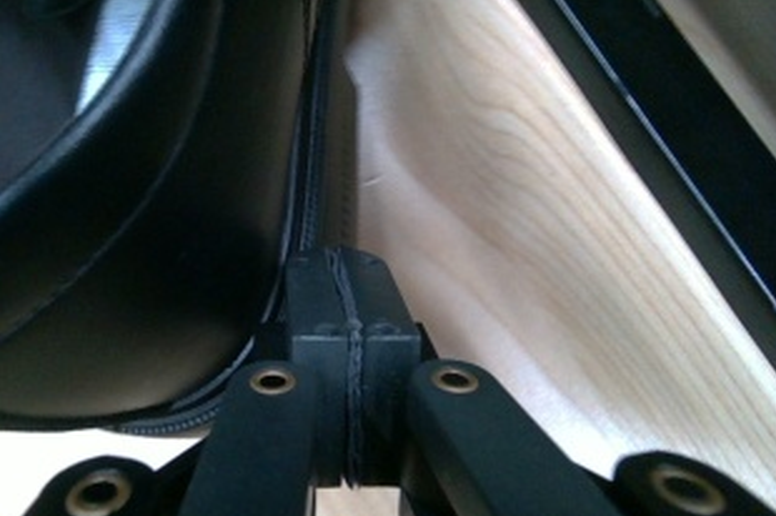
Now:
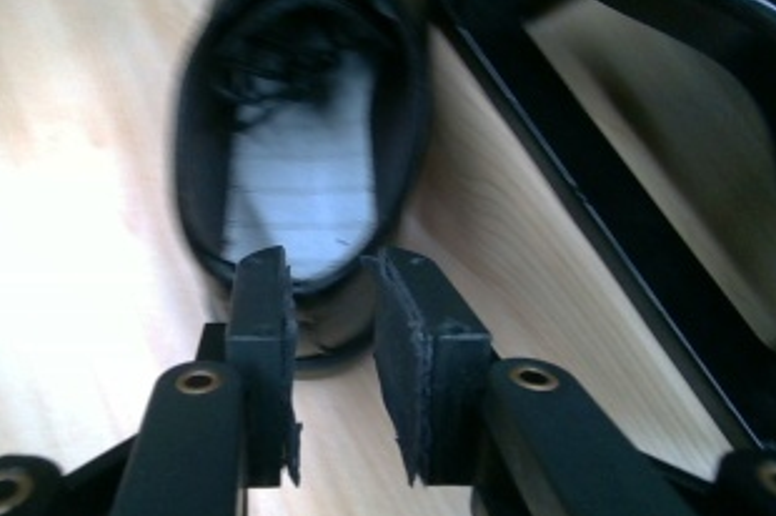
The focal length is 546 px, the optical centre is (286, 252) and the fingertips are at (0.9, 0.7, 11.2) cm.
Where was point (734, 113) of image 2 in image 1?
out of view
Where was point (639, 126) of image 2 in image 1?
[723, 24]
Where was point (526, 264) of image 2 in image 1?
[568, 231]
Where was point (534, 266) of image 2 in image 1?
[578, 234]
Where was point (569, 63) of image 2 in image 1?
out of view
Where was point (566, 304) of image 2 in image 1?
[623, 284]
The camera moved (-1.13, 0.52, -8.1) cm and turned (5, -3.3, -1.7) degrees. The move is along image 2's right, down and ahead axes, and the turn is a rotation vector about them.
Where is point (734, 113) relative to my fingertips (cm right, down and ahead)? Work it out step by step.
Match in image 1: out of view, so can't triangulate
Estimated depth ≈ 25.3 cm
Right of the camera ≈ 21.0 cm
Down from the camera ≈ -6.5 cm
Offset = (right, down, depth) - fingertips = (21.0, -6.5, 25.3) - (0.9, 0.7, 11.2) = (20.1, -7.2, 14.1) cm
If I closed now, would that point be between the fingertips? no
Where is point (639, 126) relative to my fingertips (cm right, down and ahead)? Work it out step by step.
Match in image 1: (723, 24)
Lens distortion: small
Without the rotation = (723, 24) rotated by (-5, 3.3, 1.7) degrees = (768, 82)
Parallax in x = 768 - 639 = 129 px
Pixels from centre = 768 - 286 = 482 px
Depth = (focal length · move right - pixels from centre · move ahead) / parallax = (546 · (-1.13) - 482 · (-8.1)) / 129 = (-616.98 - (-3904.2)) / 129 = 3287.22 / 129 = 25.5 cm
Right of the camera ≈ 16.7 cm
Down from the camera ≈ -5.9 cm
Offset = (right, down, depth) - fingertips = (16.7, -5.9, 25.5) - (0.9, 0.7, 11.2) = (15.8, -6.6, 14.3) cm
If I closed now, would that point be between the fingertips? no
